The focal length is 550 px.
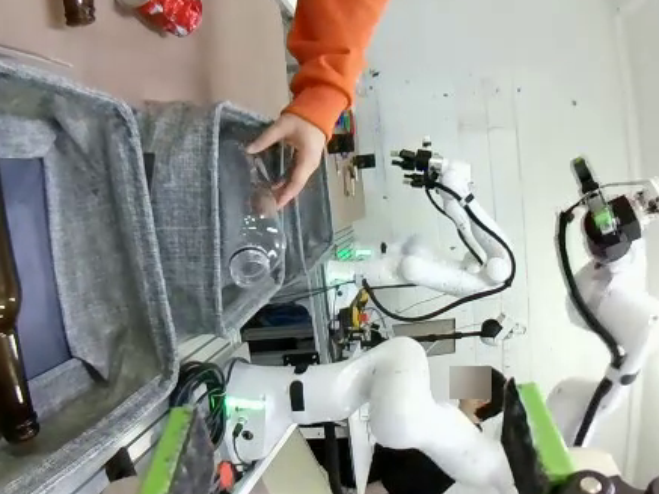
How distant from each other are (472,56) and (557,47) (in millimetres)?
639

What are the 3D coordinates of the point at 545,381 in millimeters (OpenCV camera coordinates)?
(1687, 1049, 3928)

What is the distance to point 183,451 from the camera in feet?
0.369

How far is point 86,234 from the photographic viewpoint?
1.351 feet

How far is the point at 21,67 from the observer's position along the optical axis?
0.933 ft

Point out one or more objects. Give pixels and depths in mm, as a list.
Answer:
- crushed red can [159, 0]: 508 mm

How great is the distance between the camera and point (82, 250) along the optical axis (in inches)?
16.10

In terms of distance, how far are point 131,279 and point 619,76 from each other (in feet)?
13.101

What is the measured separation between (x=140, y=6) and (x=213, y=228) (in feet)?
0.810

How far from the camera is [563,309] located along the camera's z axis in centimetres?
381.4

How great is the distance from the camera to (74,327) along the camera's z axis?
0.391 meters

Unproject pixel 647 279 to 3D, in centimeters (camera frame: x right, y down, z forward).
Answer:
(228.5, 21.9, 343.6)

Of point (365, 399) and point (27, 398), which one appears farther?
point (365, 399)

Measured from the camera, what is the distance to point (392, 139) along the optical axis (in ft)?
13.046

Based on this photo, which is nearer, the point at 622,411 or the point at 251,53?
the point at 251,53

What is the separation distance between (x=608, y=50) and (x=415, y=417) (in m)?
3.594

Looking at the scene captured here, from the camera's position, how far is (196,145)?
0.456 m

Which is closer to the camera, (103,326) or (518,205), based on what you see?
(103,326)
